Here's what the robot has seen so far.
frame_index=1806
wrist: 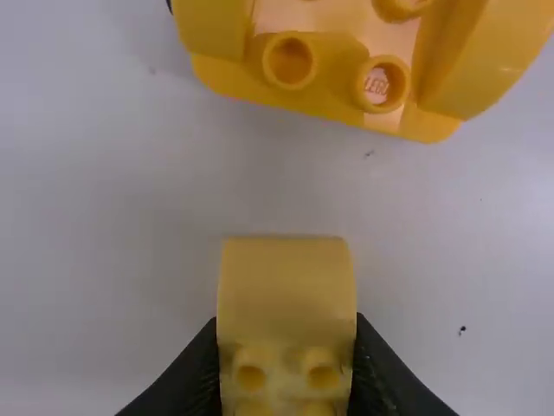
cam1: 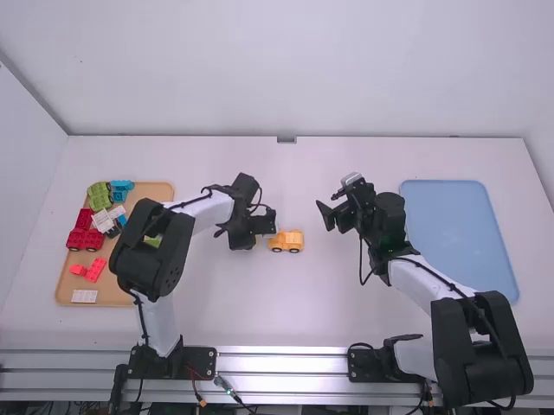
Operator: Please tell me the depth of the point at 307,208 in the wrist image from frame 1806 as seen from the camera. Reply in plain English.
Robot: Measured from the camera, the point at 307,208 in the wrist image from frame 1806 is 8.9 cm away.
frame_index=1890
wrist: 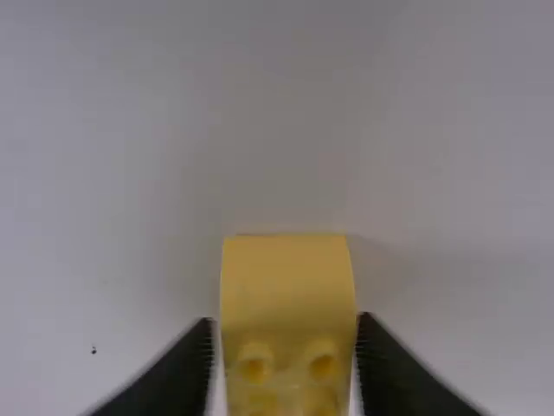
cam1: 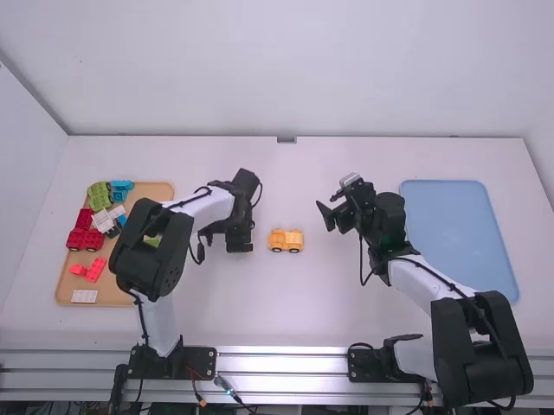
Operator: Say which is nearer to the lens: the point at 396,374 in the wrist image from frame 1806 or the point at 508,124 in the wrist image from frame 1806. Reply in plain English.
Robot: Comparing how far the point at 396,374 in the wrist image from frame 1806 and the point at 508,124 in the wrist image from frame 1806 are from the camera, the nearer is the point at 396,374 in the wrist image from frame 1806.
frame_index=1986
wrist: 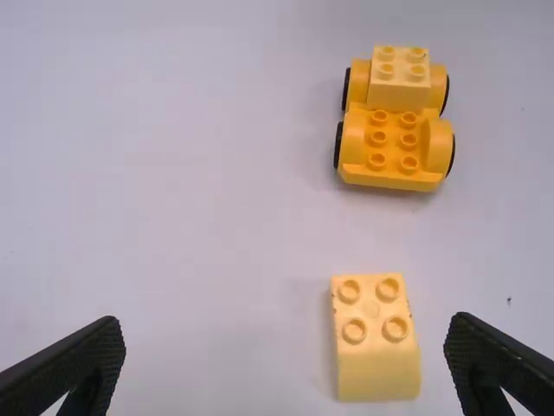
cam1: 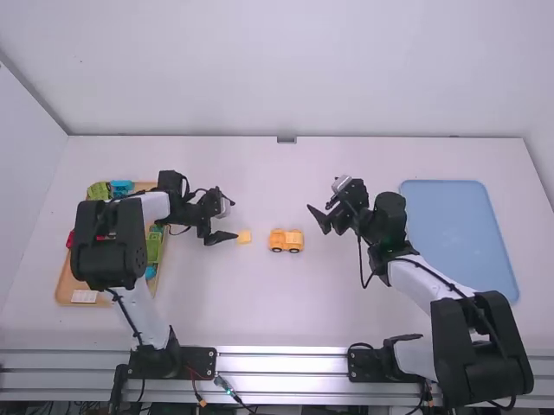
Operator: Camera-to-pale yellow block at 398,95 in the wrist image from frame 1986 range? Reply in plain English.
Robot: The pale yellow block at 398,95 in the wrist image from frame 1986 appears at a camera distance of 18.6 cm.
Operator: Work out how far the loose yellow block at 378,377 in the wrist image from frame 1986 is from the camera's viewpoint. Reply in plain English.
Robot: The camera sees the loose yellow block at 378,377 in the wrist image from frame 1986 at a depth of 13.3 cm.
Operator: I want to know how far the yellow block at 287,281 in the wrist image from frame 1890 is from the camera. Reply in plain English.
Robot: The estimated depth of the yellow block at 287,281 in the wrist image from frame 1890 from the camera is 7.8 cm.
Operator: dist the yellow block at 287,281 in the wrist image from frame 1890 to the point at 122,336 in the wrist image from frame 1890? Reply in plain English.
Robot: From the yellow block at 287,281 in the wrist image from frame 1890 to the point at 122,336 in the wrist image from frame 1890 it is 6.9 cm.
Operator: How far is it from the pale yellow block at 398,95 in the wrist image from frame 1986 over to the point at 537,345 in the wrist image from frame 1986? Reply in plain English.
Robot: In the real scene, the pale yellow block at 398,95 in the wrist image from frame 1986 and the point at 537,345 in the wrist image from frame 1986 are separated by 13.8 cm, point to point.
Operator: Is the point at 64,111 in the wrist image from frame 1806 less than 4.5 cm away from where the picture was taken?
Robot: nope
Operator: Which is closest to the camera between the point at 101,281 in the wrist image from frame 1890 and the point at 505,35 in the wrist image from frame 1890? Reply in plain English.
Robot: Between the point at 101,281 in the wrist image from frame 1890 and the point at 505,35 in the wrist image from frame 1890, the one more in the foreground is the point at 505,35 in the wrist image from frame 1890.
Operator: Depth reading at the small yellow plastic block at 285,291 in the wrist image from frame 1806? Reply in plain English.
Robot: Along the camera's viewing axis, the small yellow plastic block at 285,291 in the wrist image from frame 1806 is 7.6 cm out.
